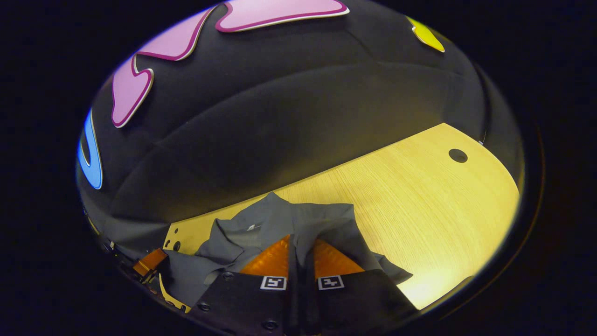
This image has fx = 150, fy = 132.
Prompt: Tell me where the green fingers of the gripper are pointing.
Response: The gripper's fingers are orange, not green, and they point toward the cloth on the table.

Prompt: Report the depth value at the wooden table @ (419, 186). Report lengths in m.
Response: about 0.209 m

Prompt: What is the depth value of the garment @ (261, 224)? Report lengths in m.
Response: about 0.270 m

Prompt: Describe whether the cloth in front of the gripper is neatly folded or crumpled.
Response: The cloth is crumpled.

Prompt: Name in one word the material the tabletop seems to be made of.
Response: Wood

